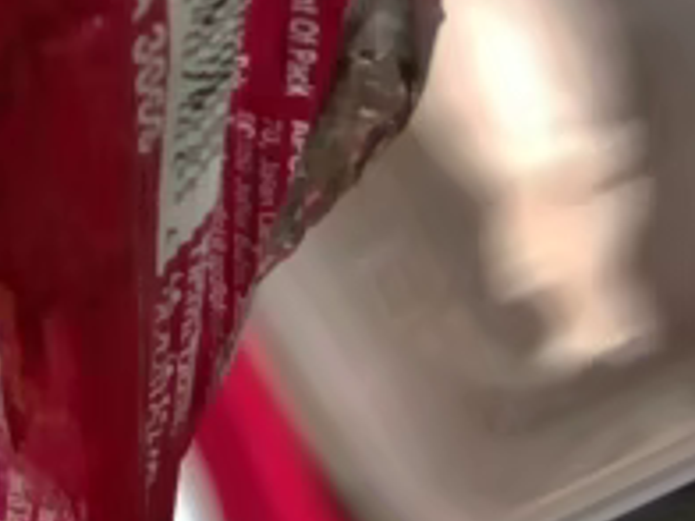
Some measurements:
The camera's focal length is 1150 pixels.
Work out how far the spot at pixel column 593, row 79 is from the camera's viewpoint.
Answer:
The camera is 0.296 m from the spot at pixel column 593, row 79.
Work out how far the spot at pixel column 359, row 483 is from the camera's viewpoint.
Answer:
The camera is 0.301 m from the spot at pixel column 359, row 483.
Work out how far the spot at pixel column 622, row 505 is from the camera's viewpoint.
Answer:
The camera is 0.294 m from the spot at pixel column 622, row 505.
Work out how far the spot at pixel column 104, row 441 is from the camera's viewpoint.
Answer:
The camera is 0.084 m from the spot at pixel column 104, row 441.
